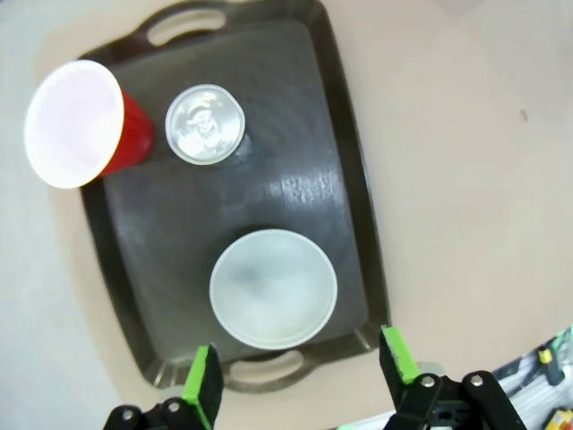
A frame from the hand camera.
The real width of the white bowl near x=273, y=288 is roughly 13.4 cm.
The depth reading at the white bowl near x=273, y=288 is 34.6 cm.
